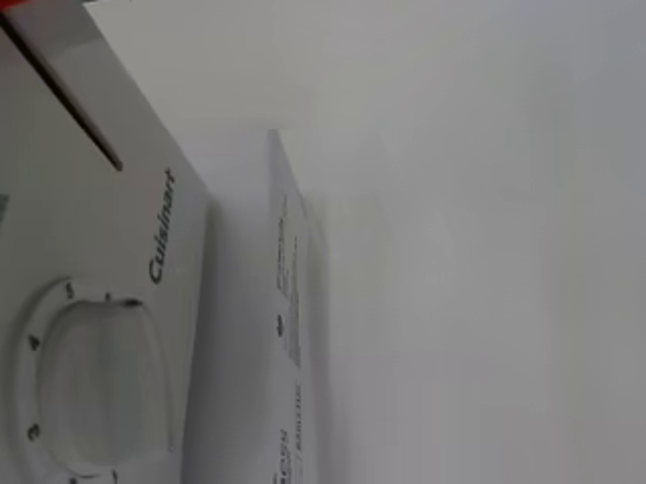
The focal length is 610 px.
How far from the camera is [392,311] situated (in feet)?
0.895

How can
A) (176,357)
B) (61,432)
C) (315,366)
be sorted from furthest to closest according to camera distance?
(315,366) → (176,357) → (61,432)

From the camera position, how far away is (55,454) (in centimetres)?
12.9

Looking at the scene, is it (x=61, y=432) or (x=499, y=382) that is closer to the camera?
(x=61, y=432)

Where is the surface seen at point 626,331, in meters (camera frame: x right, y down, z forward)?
(0.119, 0.036, 0.245)

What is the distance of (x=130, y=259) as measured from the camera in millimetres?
176

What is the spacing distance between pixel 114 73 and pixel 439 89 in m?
0.200

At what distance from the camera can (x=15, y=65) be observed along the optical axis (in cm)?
13.9

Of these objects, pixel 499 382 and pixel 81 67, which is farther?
pixel 499 382

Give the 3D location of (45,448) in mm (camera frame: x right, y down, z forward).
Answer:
(-58, 43, 127)

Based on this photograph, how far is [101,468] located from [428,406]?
139 mm

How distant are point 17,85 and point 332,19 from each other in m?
0.284

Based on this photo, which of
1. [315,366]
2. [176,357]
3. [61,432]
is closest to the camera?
[61,432]

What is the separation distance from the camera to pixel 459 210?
0.961ft

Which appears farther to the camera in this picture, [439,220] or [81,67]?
[439,220]

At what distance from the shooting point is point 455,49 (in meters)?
0.352

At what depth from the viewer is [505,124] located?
31.4 cm

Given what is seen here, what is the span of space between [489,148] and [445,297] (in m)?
0.086

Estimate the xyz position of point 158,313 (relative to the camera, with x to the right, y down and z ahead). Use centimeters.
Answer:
(-5.1, 2.2, 18.6)

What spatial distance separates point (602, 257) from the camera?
10.40 inches

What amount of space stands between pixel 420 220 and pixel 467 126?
0.204 ft

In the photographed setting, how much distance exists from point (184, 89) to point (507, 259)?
222 mm

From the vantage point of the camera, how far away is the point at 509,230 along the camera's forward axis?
28.1 centimetres
